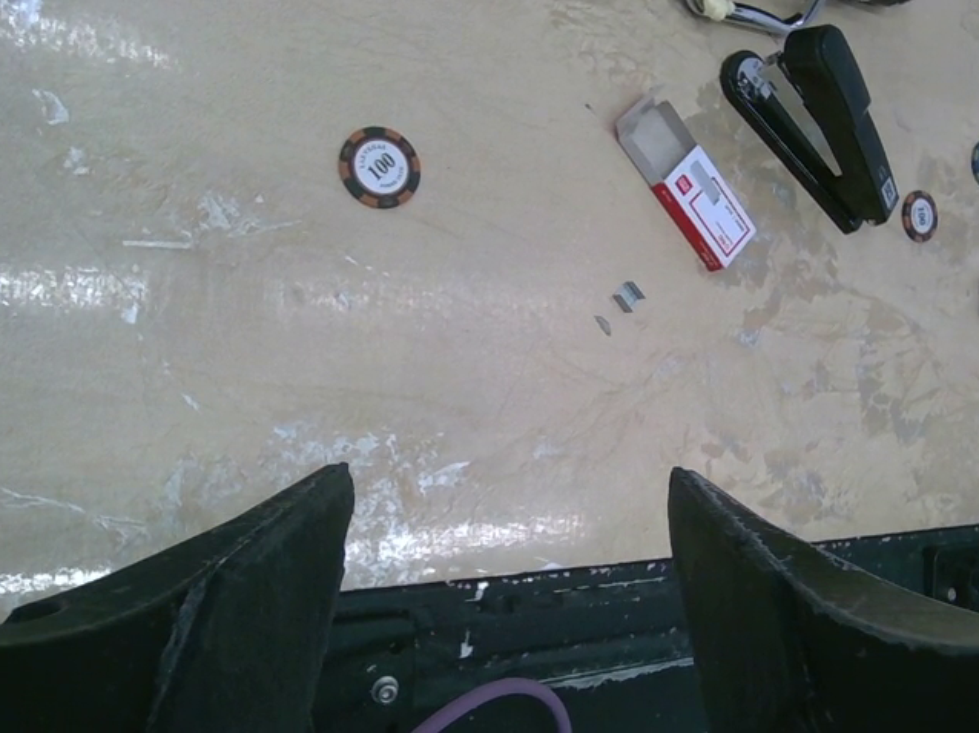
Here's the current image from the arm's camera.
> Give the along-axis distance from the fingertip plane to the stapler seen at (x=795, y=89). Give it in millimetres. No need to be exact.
317 millimeters
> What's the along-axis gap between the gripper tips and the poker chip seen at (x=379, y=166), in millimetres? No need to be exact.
211 millimeters
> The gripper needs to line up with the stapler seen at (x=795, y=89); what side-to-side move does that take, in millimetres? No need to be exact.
right 163 millimeters
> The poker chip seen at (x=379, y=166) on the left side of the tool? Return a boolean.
true
